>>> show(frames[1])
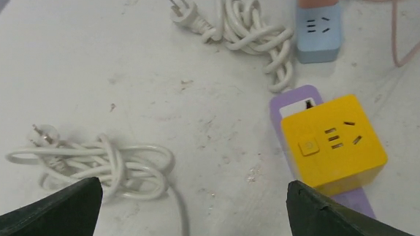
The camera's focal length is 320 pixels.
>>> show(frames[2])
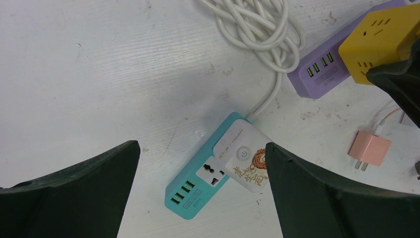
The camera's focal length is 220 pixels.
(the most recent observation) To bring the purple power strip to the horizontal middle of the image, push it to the left.
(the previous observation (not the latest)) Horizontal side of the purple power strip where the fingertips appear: left
